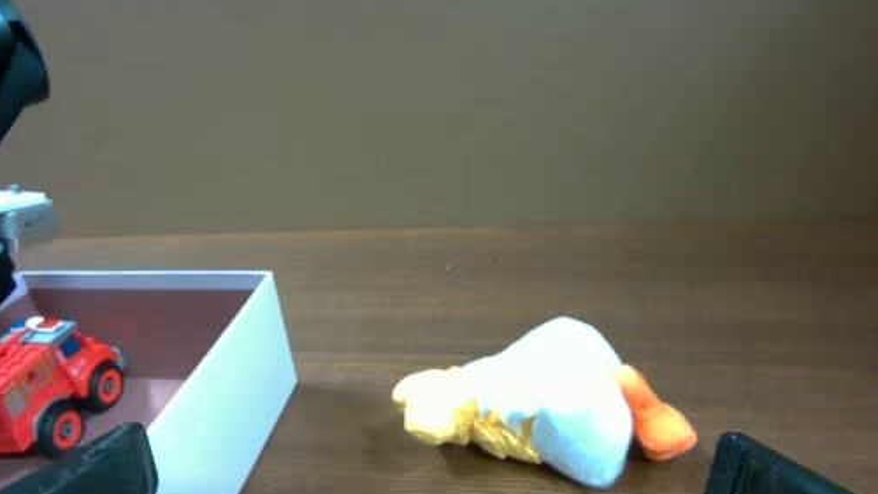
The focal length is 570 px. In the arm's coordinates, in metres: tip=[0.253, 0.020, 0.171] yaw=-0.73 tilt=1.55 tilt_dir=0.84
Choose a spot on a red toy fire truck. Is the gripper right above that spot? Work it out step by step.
Red toy fire truck: pixel (50, 370)
Where the gripper would land: below the image
Offset right in the image ≈ -0.248 m
Offset up in the image ≈ 0.206 m
Image right, in the arm's axes = (cos(yaw), sin(yaw)) = (cos(-0.73), sin(-0.73)) = (0.745, -0.667)
Image up, in the arm's axes = (-sin(yaw), cos(yaw)) = (0.667, 0.745)
Move = offset right × image right + offset up × image up = -0.248 × (0.745, -0.667) + 0.206 × (0.667, 0.745) = (-0.047, 0.319) m
New position = tip + move = (0.253, 0.020) + (-0.047, 0.319) = (0.206, 0.339) m
Length of the move = √((-0.047)² + 0.319²) = 0.322 m
Lined up (within 0.02 m)? 0.322 ≥ 0.02, so no
